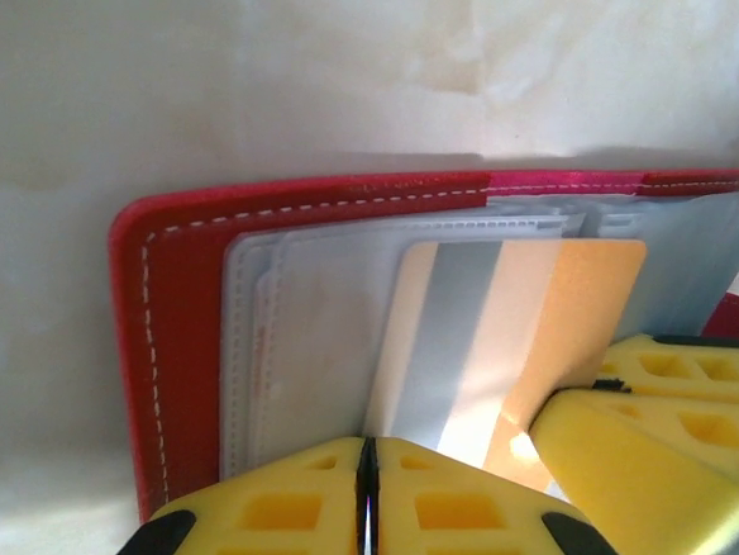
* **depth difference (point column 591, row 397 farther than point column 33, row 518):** 3.1 cm.
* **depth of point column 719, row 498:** 8.2 cm.
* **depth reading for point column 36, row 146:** 5.0 cm.
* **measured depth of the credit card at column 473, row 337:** 9.0 cm.
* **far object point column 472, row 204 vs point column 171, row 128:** Point column 472, row 204.
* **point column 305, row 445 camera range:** 8.4 cm.
